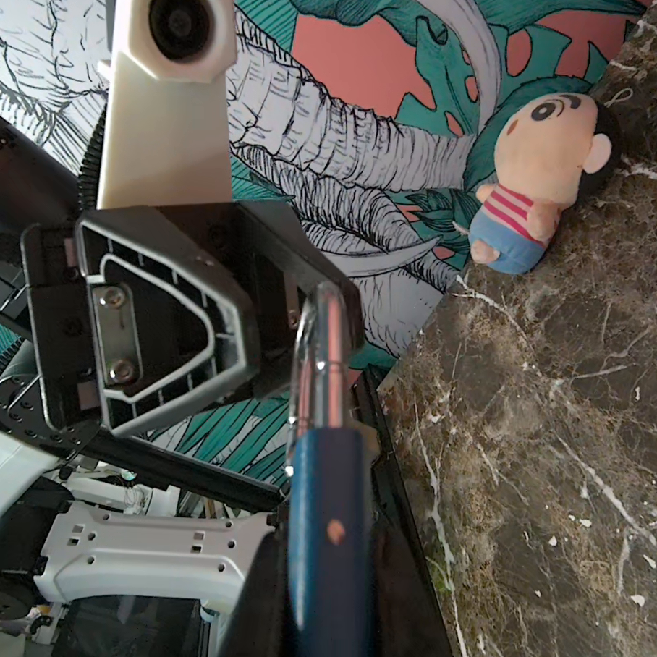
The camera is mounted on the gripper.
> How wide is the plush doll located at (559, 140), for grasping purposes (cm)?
8.8 cm
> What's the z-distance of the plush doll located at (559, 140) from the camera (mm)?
438 mm
